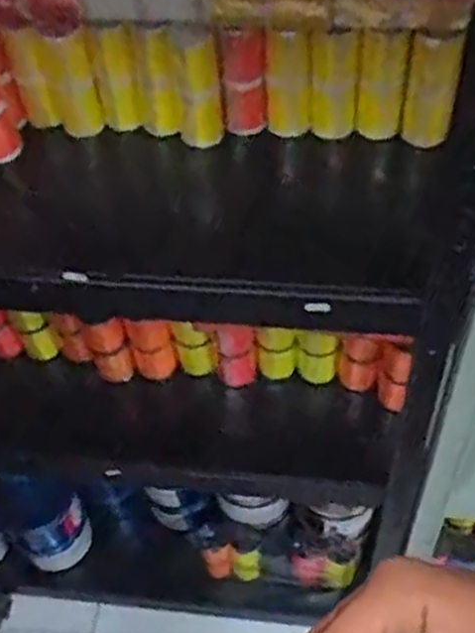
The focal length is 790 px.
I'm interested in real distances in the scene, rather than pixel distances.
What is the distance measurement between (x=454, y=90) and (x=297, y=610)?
98.3cm

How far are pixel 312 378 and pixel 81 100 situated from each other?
0.437 metres

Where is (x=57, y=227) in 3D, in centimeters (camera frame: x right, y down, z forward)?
(-18.7, -9.1, 82.4)

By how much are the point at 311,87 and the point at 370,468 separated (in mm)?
523

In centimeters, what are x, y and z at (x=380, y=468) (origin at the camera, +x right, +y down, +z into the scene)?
(19.1, 20.4, 103.9)

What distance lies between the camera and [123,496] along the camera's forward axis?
1375 millimetres

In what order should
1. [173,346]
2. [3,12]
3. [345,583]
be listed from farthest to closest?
[345,583] > [173,346] > [3,12]

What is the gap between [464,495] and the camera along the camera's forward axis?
3.174ft

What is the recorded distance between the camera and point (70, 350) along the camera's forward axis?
3.410ft

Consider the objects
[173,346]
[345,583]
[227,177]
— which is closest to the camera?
[227,177]

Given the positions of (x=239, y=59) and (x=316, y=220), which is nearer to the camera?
(x=239, y=59)

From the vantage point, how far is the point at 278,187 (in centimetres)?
82.5

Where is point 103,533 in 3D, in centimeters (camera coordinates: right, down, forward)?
(-24.3, 39.2, 138.9)

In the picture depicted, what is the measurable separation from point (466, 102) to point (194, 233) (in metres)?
0.302

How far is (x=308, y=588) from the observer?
4.350 feet

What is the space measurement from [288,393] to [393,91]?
0.426 m

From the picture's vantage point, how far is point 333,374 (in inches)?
38.75

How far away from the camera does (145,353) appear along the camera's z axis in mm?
1006

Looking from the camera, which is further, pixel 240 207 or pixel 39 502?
pixel 39 502

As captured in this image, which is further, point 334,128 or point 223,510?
point 223,510

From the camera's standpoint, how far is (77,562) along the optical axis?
138.9cm

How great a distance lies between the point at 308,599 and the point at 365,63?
95.0 cm

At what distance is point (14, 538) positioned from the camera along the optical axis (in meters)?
1.363
